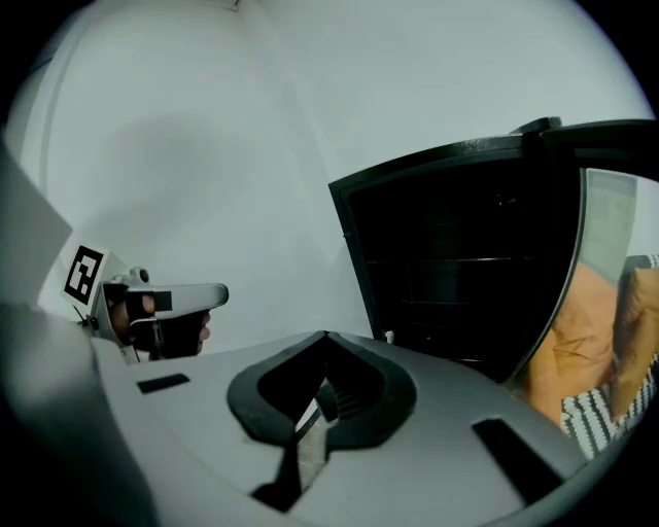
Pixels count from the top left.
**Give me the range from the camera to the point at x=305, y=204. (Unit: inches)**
About 27.8 in.

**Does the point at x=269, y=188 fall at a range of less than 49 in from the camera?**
Yep.

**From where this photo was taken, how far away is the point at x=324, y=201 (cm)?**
About 64.8 cm.

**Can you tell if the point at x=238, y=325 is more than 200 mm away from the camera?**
Yep.

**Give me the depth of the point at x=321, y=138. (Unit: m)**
About 0.552 m.

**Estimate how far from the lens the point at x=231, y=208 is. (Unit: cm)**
About 46.0 cm.

